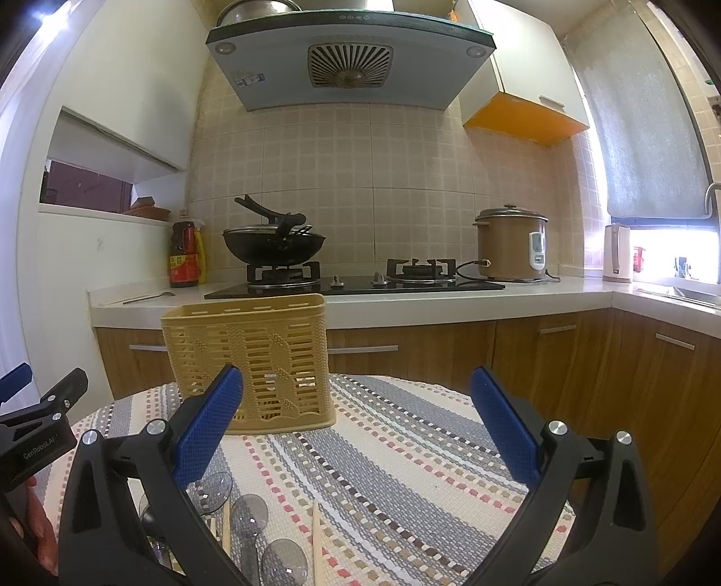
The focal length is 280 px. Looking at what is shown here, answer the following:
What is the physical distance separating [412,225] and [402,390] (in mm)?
837

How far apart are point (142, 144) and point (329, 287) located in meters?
0.818

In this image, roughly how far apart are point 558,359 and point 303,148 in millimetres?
1157

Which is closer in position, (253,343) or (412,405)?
(253,343)

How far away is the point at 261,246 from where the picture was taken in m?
0.676

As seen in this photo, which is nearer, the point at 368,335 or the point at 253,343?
the point at 253,343

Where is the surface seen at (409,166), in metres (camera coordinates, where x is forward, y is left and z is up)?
(1.051, -0.209, 0.524)

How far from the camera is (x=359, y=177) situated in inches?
41.11

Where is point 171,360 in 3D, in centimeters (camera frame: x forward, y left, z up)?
(24.8, 20.7, -7.4)

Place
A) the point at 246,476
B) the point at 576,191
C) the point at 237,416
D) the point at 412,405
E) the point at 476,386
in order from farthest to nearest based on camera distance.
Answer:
the point at 576,191 → the point at 412,405 → the point at 237,416 → the point at 246,476 → the point at 476,386

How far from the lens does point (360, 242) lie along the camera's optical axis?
3.533 ft

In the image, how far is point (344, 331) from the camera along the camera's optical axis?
512 mm

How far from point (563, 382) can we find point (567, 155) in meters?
1.081

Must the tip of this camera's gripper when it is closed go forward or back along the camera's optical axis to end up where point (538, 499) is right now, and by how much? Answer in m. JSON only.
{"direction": "back", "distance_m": 0.091}

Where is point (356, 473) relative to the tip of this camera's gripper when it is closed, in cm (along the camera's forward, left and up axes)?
(8.8, 0.3, -13.0)

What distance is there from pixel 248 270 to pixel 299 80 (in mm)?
764

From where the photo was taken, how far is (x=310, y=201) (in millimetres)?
1043

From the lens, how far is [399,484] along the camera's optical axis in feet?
0.657

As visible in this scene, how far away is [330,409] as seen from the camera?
0.299 m

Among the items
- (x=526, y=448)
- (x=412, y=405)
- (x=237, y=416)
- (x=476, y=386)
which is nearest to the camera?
(x=526, y=448)

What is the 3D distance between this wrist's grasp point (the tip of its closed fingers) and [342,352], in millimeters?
398

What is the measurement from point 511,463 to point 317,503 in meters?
0.183

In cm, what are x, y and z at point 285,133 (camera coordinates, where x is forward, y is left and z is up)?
(99.4, 30.8, 66.8)

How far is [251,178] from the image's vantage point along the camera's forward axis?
3.312 ft

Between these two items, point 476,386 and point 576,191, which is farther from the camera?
point 576,191

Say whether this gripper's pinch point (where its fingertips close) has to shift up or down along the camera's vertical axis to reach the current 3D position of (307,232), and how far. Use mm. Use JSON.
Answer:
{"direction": "up", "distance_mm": 195}

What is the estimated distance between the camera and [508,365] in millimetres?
569
